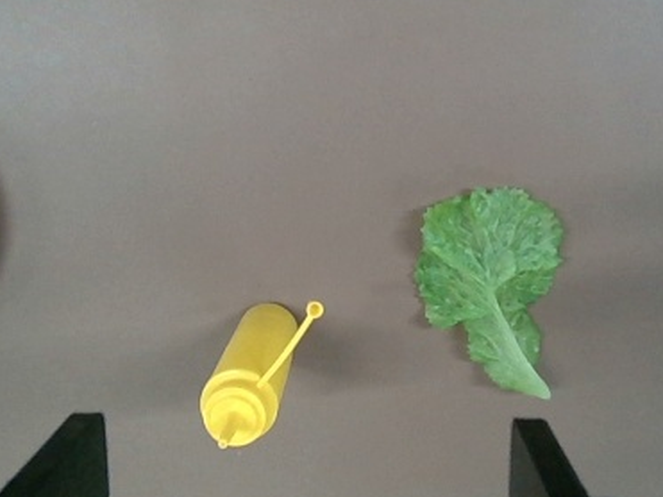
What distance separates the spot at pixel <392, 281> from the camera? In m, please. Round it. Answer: 0.56 metres
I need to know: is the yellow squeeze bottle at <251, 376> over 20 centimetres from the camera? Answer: yes
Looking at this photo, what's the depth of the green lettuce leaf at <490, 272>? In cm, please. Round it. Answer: 53 centimetres
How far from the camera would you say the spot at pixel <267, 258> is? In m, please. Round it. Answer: 0.55 metres
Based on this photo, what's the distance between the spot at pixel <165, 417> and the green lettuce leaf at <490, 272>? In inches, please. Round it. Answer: 11 inches
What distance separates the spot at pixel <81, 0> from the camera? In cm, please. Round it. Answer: 51 centimetres
